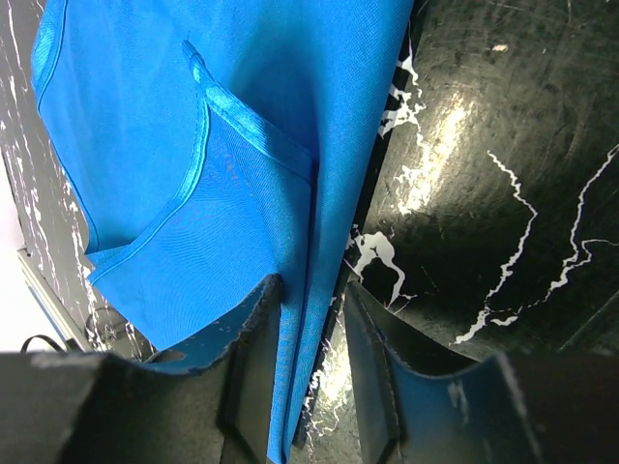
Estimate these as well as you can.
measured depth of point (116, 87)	23 cm
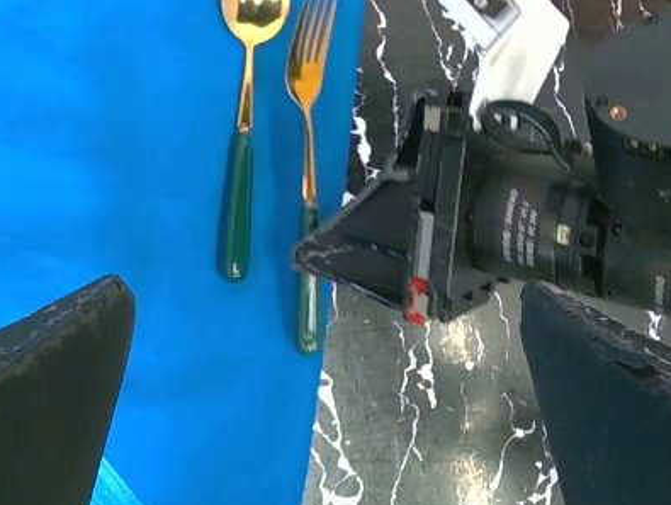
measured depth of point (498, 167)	27 cm
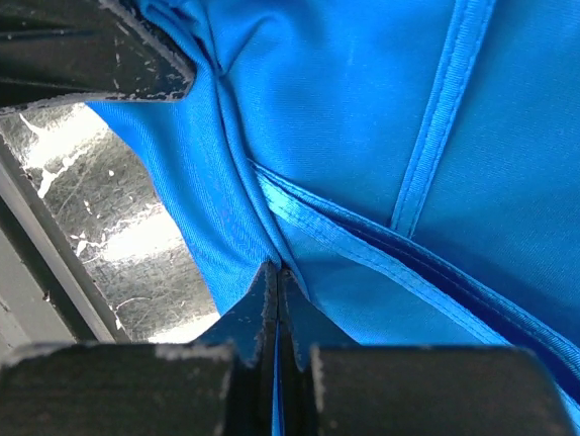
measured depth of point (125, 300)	20 cm
